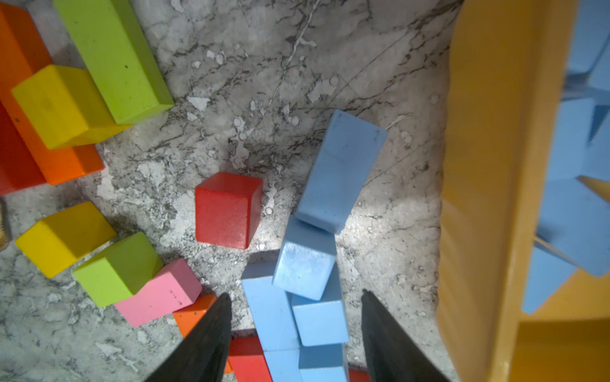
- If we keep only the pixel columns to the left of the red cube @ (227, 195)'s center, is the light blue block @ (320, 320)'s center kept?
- no
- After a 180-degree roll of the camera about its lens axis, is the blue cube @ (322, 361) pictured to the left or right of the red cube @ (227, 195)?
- left
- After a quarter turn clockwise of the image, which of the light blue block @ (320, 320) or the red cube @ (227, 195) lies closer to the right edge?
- the red cube
